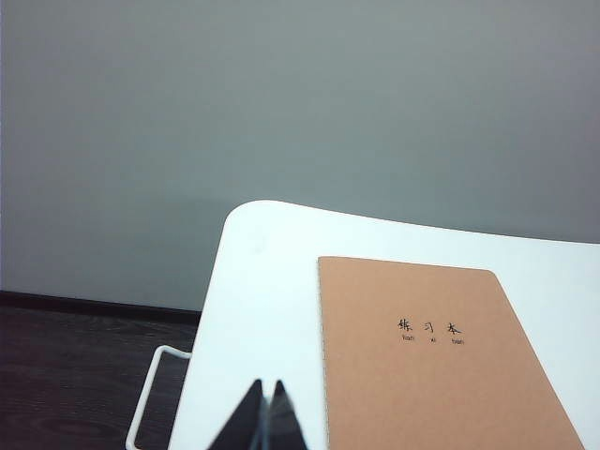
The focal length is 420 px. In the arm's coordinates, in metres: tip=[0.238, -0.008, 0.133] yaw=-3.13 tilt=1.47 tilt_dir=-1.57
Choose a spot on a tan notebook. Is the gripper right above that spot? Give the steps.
Tan notebook: at (431, 361)
Where the gripper would land: below the image
Gap right in the image ≈ 0.122 m
Gap up in the image ≈ 0.163 m
Image right, in the arm's axes = (cos(yaw), sin(yaw)) = (cos(-3.13), sin(-3.13)) = (-1.000, -0.012)
Image up, in the arm's axes = (-sin(yaw), cos(yaw)) = (0.012, -1.000)
Move = gap right × image right + gap up × image up = 0.122 × (-1.000, -0.012) + 0.163 × (0.012, -1.000) = (-0.120, -0.164) m
Goal = tip + move = (0.238, -0.008) + (-0.120, -0.164) = (0.118, -0.172) m
Length of the move = √((-0.120)² + (-0.164)²) = 0.203 m
Lined up (within 0.02 m)? 0.203 ≥ 0.02, so no
